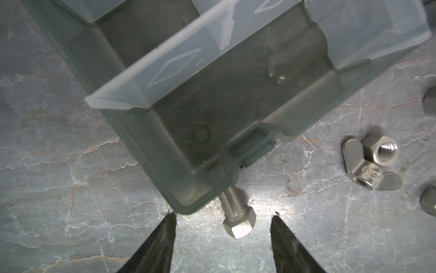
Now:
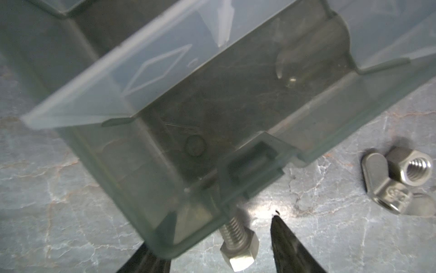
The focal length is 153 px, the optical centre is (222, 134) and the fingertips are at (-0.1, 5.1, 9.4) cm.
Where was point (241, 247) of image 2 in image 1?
[240, 218]
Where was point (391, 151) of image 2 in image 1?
[366, 137]
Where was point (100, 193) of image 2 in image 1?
[118, 176]
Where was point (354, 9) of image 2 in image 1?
[329, 20]
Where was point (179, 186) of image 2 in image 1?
[187, 169]
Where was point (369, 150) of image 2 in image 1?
[348, 137]
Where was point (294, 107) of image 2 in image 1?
[283, 100]
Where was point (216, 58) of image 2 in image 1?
[218, 60]
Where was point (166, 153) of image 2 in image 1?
[175, 140]
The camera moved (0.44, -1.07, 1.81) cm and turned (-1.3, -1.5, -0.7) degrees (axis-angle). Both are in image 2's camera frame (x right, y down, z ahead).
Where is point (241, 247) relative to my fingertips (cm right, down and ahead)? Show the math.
In image 1: (240, 218)
Lens distortion: small
Without the rotation = (240, 218) rotated by (1.3, 1.5, 0.7) degrees = (243, 214)
Parallax in y = 214 - 247 = -33 px
Pixels from centre = 214 - 134 = 80 px
Depth = (focal length * move down - pixels from centre * move ahead) / parallax = (153 * (-1.07) - 80 * 1.81) / (-33) = (-163.71 - 144.8) / (-33) = -308.51 / (-33) = 9.3 cm
Right of the camera ≈ 1.1 cm
Down from the camera ≈ 6.5 cm
From the fingertips = (right, down, depth) - fingertips = (1.1, 6.5, 9.3) - (-0.1, 5.1, 9.4) = (1.2, 1.4, -0.1) cm
Between the fingers? maybe
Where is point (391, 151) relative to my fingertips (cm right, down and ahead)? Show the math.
In image 1: (366, 137)
Lens distortion: small
Without the rotation = (366, 137) rotated by (1.3, 1.5, 0.7) degrees = (374, 135)
Parallax in x = 374 - 391 = -17 px
Pixels from centre = 374 - 222 = 152 px
Depth = (focal length * move right - pixels from centre * move ahead) / parallax = (153 * 0.44 - 152 * 1.81) / (-17) = (67.32 - 275.12) / (-17) = -207.8 / (-17) = 12.2 cm
Right of the camera ≈ 13.5 cm
Down from the camera ≈ 1.2 cm
From the fingertips = (right, down, depth) - fingertips = (13.5, 1.2, 12.2) - (-0.1, 5.1, 9.4) = (13.6, -3.9, 2.8) cm
Between the fingers? no
